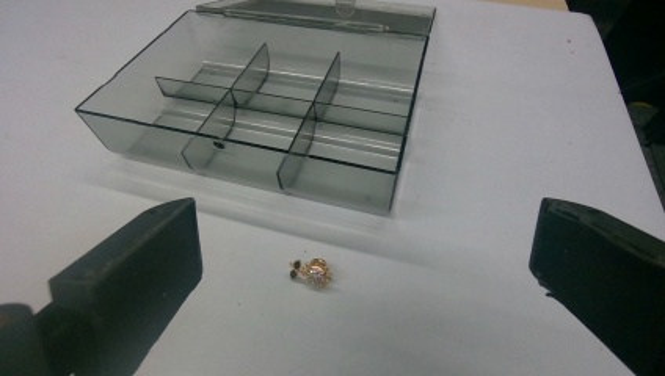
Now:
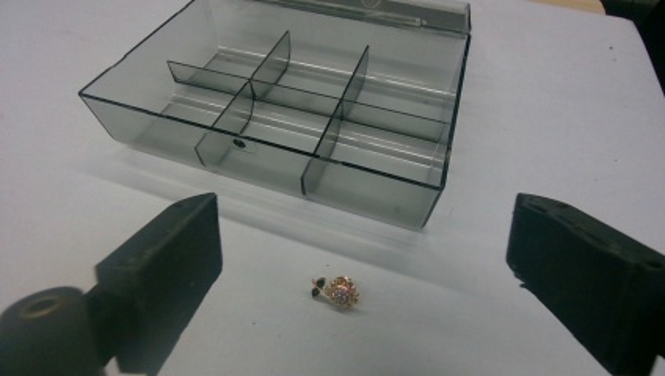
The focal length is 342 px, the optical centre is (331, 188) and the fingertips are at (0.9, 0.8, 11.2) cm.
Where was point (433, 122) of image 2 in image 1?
[399, 118]
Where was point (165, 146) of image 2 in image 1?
[156, 153]
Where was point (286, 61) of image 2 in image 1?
[265, 71]
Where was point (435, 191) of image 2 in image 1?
[392, 176]
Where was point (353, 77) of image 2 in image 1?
[325, 81]
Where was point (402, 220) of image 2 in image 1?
[372, 207]
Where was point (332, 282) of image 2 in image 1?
[307, 263]
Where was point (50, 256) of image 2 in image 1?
[55, 256]
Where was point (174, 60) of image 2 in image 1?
[162, 75]
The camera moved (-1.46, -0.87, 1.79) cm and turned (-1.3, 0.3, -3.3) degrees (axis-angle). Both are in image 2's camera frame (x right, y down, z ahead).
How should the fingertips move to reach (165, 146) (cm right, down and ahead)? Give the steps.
Match in image 1: (156, 153)
Lens distortion: small
Without the rotation = (156, 153) rotated by (1.3, -0.3, 3.3) degrees = (156, 135)
Shift in y = 135 - 146 = -11 px
Pixels from centre = 135 - 188 = -53 px
Depth = (focal length * move down - pixels from centre * move ahead) / shift = (342 * (-0.87) - (-53) * 1.79) / (-11) = (-297.54 - (-94.87)) / (-11) = -202.67 / (-11) = 18.4 cm
Right of the camera = (x - centre x) * depth / focal length = (165 - 331) * 18.4 / 342 = -8.9 cm
Down from the camera = (y - centre y) * depth / focal length = (146 - 188) * 18.4 / 342 = -2.3 cm
From the fingertips = (right, down, depth) - fingertips = (-8.9, -2.3, 18.4) - (0.9, 0.8, 11.2) = (-9.8, -3.1, 7.2) cm
If I closed now, would that point be between the fingertips? no
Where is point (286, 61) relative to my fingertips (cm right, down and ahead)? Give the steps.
Match in image 1: (265, 71)
Lens distortion: small
Without the rotation = (265, 71) rotated by (1.3, -0.3, 3.3) degrees = (270, 58)
Shift in x = 270 - 286 = -16 px
Pixels from centre = 270 - 331 = -61 px
Depth = (focal length * move right - pixels from centre * move ahead) / shift = (342 * (-1.46) - (-61) * 1.79) / (-16) = (-499.32 - (-109.19)) / (-16) = -390.13 / (-16) = 24.4 cm
Right of the camera = (x - centre x) * depth / focal length = (286 - 331) * 24.4 / 342 = -3.2 cm
Down from the camera = (y - centre y) * depth / focal length = (61 - 188) * 24.4 / 342 = -9.1 cm
From the fingertips = (right, down, depth) - fingertips = (-3.2, -9.1, 24.4) - (0.9, 0.8, 11.2) = (-4.1, -9.9, 13.2) cm
If I closed now, would that point be between the fingertips? no
